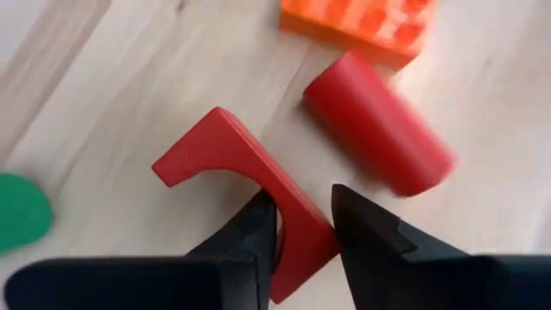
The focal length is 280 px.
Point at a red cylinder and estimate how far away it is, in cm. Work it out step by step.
Location: (378, 125)
Edges: (324, 71), (433, 186)
Apparent size = √((433 − 324)² + (186 − 71)²) = 158 px
True size ≈ 6.1 cm
Distance from the camera = focal length × true size ÷ apparent size = 280 × 6.1 ÷ 158 = 10.8 cm
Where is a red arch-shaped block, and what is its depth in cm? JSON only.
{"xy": [232, 155], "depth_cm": 8.5}
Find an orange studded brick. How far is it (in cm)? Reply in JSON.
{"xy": [362, 21], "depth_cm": 11.8}
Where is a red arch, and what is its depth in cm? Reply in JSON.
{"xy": [300, 250], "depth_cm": 8.9}
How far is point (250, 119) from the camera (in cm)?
12.9
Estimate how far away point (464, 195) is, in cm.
13.3
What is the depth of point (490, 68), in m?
0.139
